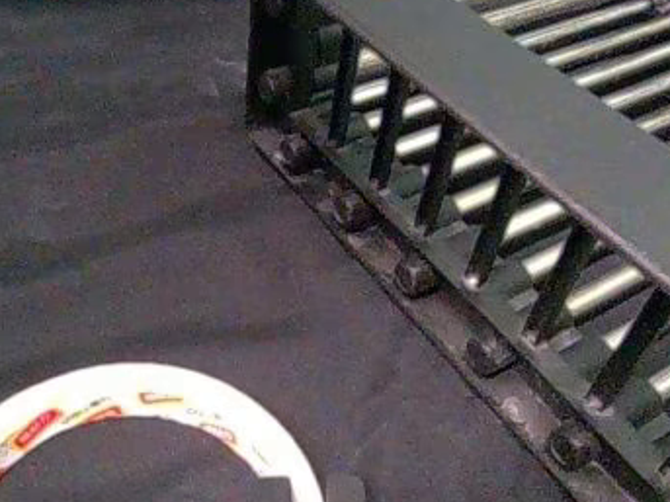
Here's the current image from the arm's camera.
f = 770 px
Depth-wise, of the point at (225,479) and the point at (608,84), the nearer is the point at (225,479).
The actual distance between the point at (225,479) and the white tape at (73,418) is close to 4.2 cm.
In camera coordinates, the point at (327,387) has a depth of 20.9 cm.
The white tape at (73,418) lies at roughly 19.0 cm from the camera.
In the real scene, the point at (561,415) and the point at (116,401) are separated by 11.4 cm, point to point.
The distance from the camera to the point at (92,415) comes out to 19.2 cm.
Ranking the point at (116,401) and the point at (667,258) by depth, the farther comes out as the point at (116,401).
